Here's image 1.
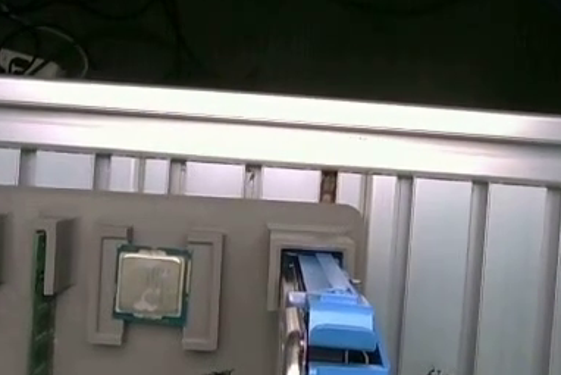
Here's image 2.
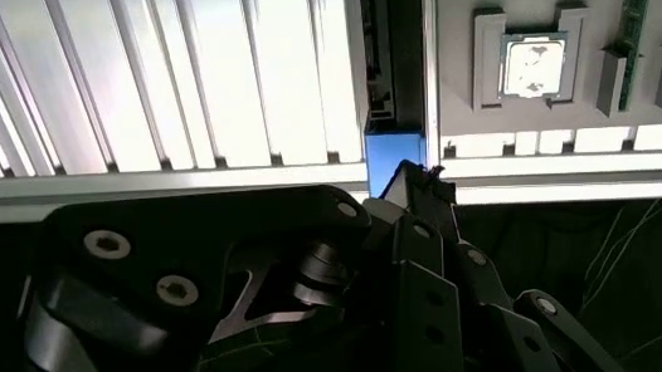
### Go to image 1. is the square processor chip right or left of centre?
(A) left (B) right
(A) left

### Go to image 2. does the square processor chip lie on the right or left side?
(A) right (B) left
(A) right

